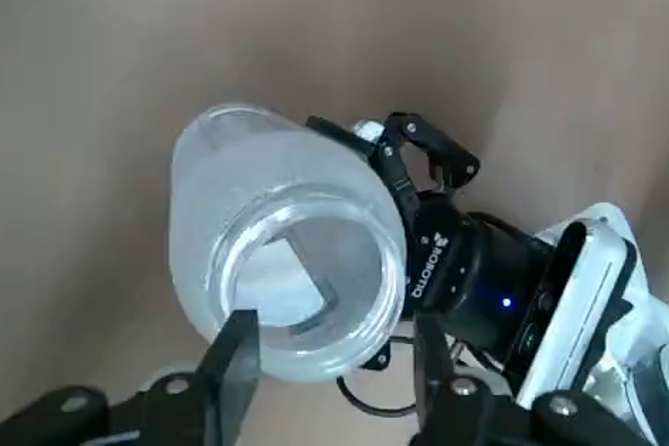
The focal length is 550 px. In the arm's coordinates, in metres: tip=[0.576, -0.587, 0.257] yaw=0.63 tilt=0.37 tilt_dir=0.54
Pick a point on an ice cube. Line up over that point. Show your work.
Ice cube: at (283, 283)
Going straight down, the gripper lands at: (310, 295)
Offset right in the image ≈ -0.008 m
Offset up in the image ≈ 0.004 m
Image right, in the arm's axes = (cos(yaw), sin(yaw)) = (cos(0.63), sin(0.63)) = (0.808, 0.589)
Image up, in the arm's axes = (-sin(yaw), cos(yaw)) = (-0.589, 0.808)
Move = offset right × image right + offset up × image up = -0.008 × (0.808, 0.589) + 0.004 × (-0.589, 0.808) = (-0.009, -0.001) m
Goal = tip + move = (0.576, -0.587) + (-0.009, -0.001) = (0.567, -0.588) m
Distance to move = √((-0.009)² + (-0.001)²) = 0.009 m
Lined up already (within 0.02 m)? 0.009 < 0.02, so yes
